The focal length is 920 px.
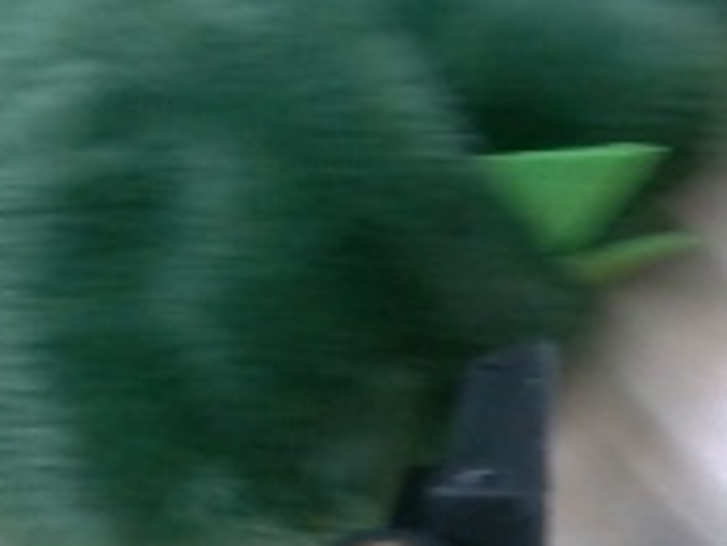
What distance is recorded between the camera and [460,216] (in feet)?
0.31

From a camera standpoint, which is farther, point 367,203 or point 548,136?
point 548,136

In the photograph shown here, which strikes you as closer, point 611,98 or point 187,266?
point 187,266

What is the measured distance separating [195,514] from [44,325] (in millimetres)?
25

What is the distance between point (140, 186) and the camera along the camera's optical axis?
9.2 centimetres

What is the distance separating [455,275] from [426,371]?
11 millimetres

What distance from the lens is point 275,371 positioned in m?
0.10

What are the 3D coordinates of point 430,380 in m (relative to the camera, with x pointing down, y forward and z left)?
(0.011, 0.098, -0.007)

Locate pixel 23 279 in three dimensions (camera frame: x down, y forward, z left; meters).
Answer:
(0.001, 0.104, 0.034)

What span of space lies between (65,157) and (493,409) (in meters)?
0.06

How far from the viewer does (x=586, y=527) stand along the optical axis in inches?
4.98

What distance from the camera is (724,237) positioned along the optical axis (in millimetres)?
147

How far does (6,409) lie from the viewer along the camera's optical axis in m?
0.09

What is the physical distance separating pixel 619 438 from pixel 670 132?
0.05 m

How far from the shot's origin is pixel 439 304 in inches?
3.80

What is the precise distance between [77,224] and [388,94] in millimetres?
36

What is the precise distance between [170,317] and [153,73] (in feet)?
0.09

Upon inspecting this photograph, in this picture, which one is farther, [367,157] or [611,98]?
[611,98]

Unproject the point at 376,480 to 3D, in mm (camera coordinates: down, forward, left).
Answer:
(22, 97, -2)

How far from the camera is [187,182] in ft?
0.29

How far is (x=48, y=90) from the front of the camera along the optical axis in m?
0.11
